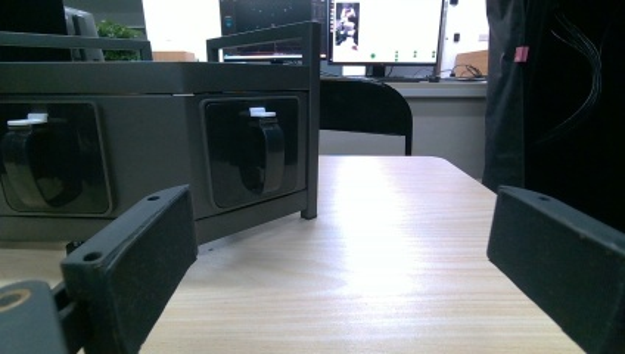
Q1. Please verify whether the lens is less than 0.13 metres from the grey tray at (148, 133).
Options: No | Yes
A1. No

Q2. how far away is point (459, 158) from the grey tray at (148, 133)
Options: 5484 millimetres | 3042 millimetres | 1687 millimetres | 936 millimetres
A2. 1687 millimetres

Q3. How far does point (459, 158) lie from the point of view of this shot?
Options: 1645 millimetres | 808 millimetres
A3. 1645 millimetres

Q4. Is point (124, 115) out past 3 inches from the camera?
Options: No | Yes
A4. Yes

